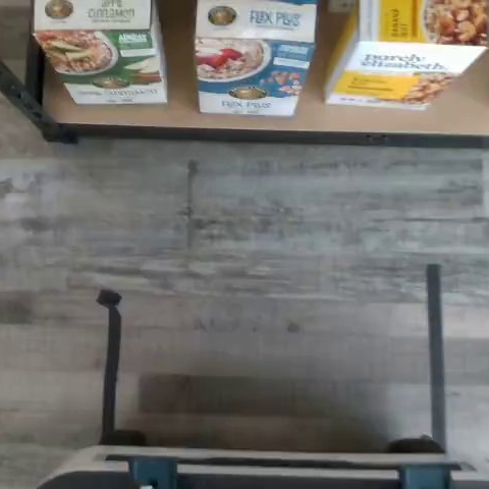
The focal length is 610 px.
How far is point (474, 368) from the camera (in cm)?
86.0
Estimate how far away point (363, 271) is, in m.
0.884
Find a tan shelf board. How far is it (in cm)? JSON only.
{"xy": [467, 109], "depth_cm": 83.0}
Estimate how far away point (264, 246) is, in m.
0.895
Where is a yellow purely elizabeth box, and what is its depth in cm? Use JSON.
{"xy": [401, 50], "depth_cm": 65.1}
